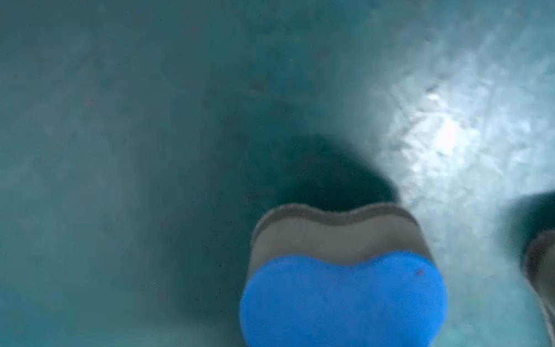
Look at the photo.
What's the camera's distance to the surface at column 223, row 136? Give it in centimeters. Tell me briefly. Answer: The surface at column 223, row 136 sits 8 cm from the camera.
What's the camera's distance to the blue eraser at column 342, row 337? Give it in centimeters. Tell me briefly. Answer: The blue eraser at column 342, row 337 sits 7 cm from the camera.
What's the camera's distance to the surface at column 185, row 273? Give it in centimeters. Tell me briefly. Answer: The surface at column 185, row 273 sits 10 cm from the camera.
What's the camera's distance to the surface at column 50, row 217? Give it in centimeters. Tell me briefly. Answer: The surface at column 50, row 217 sits 9 cm from the camera.
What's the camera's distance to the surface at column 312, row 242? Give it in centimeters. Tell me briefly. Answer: The surface at column 312, row 242 sits 8 cm from the camera.
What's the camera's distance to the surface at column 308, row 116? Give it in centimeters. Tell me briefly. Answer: The surface at column 308, row 116 sits 8 cm from the camera.
